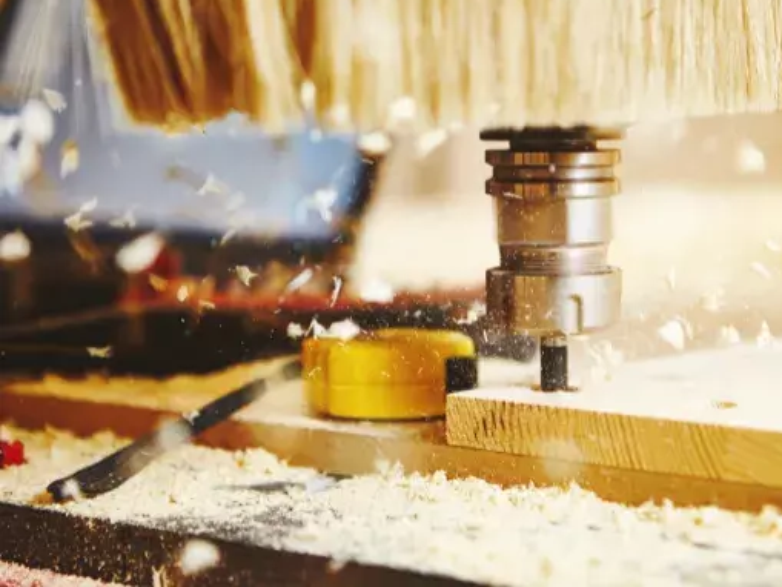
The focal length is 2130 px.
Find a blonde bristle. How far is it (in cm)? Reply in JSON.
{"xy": [461, 5], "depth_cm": 86.3}
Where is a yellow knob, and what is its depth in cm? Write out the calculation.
Position in the image: (381, 372)
Edges: (304, 381), (475, 354)
Size in the image = √((475 - 304)² + (381 - 354)²) = 173 px
Physical size ≈ 8.5 cm
Depth = focal length × physical size / size in the image = 2130 × 8.5 / 173 = 104.7 cm
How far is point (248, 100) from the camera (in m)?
0.872
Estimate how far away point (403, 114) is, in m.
0.869
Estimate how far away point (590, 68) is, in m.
0.876
